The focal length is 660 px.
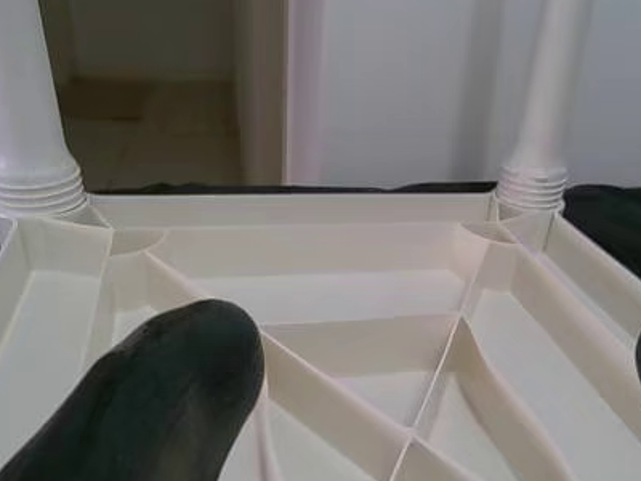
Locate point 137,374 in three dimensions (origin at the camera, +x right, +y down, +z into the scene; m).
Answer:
(-0.020, 0.015, 0.074)

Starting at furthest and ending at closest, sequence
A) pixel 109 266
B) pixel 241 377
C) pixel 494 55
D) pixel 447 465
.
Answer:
pixel 494 55 > pixel 109 266 > pixel 447 465 > pixel 241 377

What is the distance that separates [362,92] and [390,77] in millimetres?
28

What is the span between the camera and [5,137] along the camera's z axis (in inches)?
14.70

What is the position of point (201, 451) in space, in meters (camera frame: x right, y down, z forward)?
(-0.015, 0.026, 0.081)

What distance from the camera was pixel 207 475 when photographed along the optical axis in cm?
8.5

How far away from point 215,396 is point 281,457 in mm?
182

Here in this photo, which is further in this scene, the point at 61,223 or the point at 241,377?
the point at 61,223

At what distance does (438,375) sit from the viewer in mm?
298

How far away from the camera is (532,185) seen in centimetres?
43.8

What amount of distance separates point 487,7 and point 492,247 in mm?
287

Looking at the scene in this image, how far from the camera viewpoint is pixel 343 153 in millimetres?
647

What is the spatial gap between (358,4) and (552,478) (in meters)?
0.463

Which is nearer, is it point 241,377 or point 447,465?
point 241,377

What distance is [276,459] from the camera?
0.253 meters

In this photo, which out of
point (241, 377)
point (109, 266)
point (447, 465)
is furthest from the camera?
point (109, 266)

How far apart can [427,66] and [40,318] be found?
1.330 feet

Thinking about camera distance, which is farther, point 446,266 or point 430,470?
point 446,266

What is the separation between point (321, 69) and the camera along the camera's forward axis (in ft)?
2.014

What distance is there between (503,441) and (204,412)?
213mm

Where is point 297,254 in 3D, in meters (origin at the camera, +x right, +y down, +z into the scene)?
(-0.013, 0.009, 0.395)

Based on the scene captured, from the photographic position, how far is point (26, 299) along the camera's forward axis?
1.174ft

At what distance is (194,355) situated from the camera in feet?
0.274
